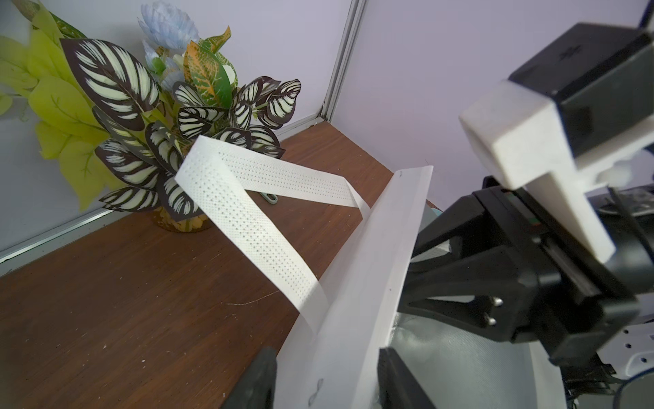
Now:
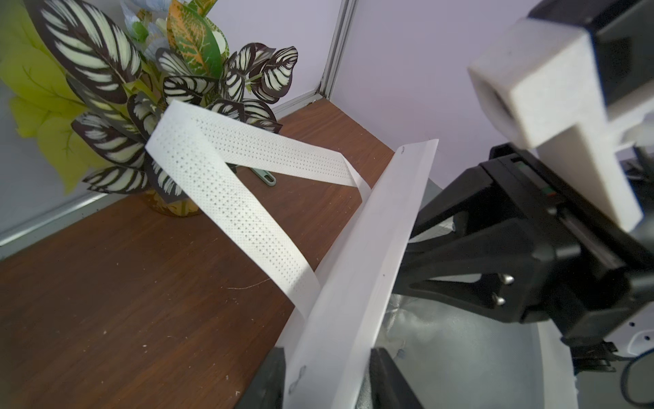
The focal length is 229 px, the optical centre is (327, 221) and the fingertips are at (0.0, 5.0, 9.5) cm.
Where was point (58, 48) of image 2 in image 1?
[87, 83]
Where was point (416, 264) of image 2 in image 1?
[414, 284]
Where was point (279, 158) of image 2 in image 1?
[289, 184]
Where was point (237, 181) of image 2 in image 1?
[256, 207]
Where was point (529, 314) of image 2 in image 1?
[518, 334]
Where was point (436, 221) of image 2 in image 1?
[435, 243]
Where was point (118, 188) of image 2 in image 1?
[130, 207]
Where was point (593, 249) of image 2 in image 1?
[573, 277]
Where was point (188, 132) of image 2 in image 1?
[213, 165]
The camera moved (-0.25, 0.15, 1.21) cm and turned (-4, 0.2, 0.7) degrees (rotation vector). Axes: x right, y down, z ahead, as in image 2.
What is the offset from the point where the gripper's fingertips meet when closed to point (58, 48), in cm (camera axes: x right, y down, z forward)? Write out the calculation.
Match in image 1: (87, 83)
Lens distortion: small
Corrected for the turn = (87, 83) rotated by (4, -0.2, -0.7) degrees = (72, 63)
Parallax in y = 63 - 48 = 15 px
Pixels from centre = 63 - 221 = -158 px
Depth = (focal length × move down - pixels from centre × move ahead) / parallax = (229 × 0.15 - (-158) × 1.21) / 15 = (34.35 - (-191.18)) / 15 = 225.53 / 15 = 15.0 cm
Right of the camera ≈ -17.5 cm
Down from the camera ≈ -10.7 cm
Offset = (right, down, depth) - fingertips = (-17.5, -10.7, 15.0) - (0.0, 5.0, 9.5) = (-17.5, -15.7, 5.5) cm
Between the fingers? no
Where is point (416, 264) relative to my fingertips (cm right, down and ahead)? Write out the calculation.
Match in image 1: (414, 284)
Lens distortion: small
Corrected for the turn = (414, 284) rotated by (4, -0.2, -0.7) degrees = (412, 266)
Parallax in x = 412 - 416 = -4 px, too small to triangulate
Estimated depth ≈ 13.2 cm
Right of the camera ≈ 5.1 cm
Down from the camera ≈ 2.3 cm
Offset = (right, down, depth) - fingertips = (5.1, 2.3, 13.2) - (0.0, 5.0, 9.5) = (5.1, -2.7, 3.7) cm
Between the fingers? no
